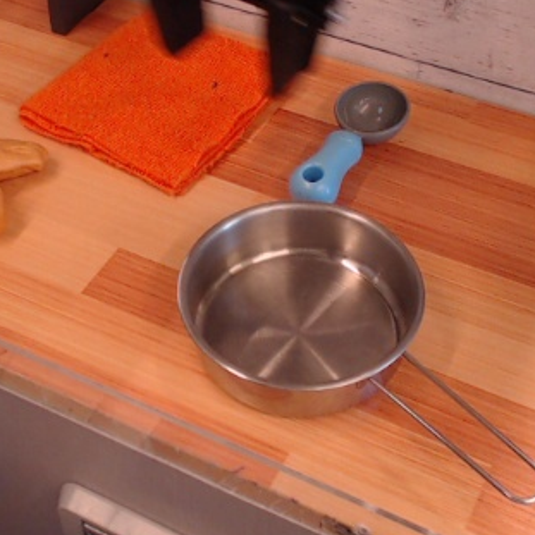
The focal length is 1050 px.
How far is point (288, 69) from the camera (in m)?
0.439
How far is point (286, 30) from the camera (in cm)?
42.2
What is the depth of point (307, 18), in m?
0.425
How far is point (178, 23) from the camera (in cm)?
46.8
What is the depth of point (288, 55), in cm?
43.2
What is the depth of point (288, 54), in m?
0.431
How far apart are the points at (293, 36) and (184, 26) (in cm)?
7.1
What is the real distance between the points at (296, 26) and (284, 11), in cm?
0.8
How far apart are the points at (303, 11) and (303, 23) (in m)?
0.006
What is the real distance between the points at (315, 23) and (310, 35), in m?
0.027
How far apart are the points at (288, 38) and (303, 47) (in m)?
0.029
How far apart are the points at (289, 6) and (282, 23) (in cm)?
0.9
